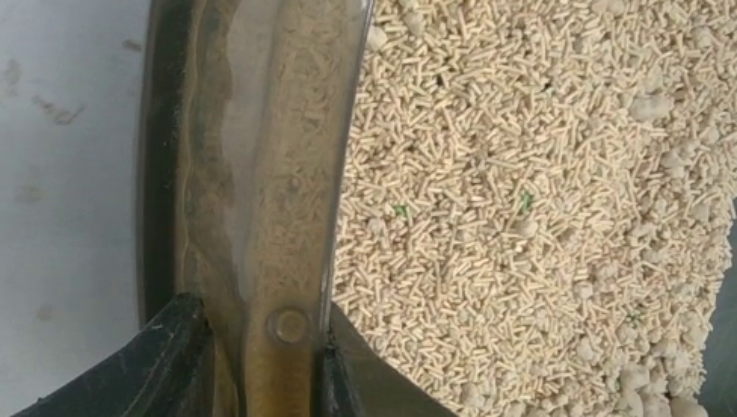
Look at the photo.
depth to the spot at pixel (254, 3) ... 0.11 m
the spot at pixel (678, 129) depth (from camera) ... 0.24 m
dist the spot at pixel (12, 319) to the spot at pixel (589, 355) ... 0.21 m
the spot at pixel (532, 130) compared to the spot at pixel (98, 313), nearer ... the spot at pixel (532, 130)
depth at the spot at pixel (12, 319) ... 0.23 m
